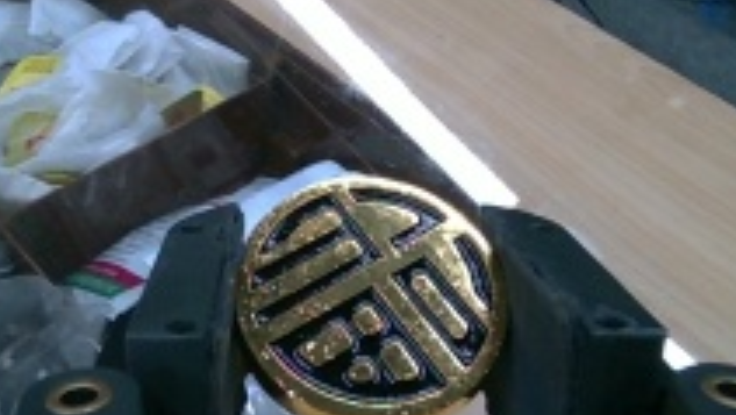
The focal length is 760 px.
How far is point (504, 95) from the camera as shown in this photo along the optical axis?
0.392 meters

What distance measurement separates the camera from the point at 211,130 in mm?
287

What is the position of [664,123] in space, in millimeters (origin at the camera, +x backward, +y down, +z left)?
(-394, -42, -147)

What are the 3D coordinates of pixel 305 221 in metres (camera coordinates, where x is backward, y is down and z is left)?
(-0.097, 0.002, 0.008)

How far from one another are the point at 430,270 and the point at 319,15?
343mm

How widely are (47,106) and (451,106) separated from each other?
0.194 meters

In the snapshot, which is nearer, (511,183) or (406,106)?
(511,183)

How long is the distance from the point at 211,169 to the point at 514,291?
0.740 feet

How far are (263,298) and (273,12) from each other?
34.8cm

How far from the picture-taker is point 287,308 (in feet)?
0.296

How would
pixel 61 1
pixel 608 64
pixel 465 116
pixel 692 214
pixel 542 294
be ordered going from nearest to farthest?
1. pixel 542 294
2. pixel 61 1
3. pixel 692 214
4. pixel 465 116
5. pixel 608 64

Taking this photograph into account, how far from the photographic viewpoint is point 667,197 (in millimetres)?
358

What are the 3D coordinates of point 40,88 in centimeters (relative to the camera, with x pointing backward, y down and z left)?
(-26.8, -4.4, 12.1)

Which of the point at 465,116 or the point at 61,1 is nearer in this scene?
the point at 61,1

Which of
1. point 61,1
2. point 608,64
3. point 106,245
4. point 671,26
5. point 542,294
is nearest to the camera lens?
point 542,294

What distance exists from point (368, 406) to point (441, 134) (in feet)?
0.950

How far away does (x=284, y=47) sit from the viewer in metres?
0.295

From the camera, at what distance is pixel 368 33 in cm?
41.3

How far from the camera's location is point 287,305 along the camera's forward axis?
0.091 metres

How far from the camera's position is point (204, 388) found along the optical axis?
0.234 ft

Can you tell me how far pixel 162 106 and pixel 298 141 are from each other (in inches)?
2.24

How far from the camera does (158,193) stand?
0.282 meters

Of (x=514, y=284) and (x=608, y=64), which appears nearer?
(x=514, y=284)
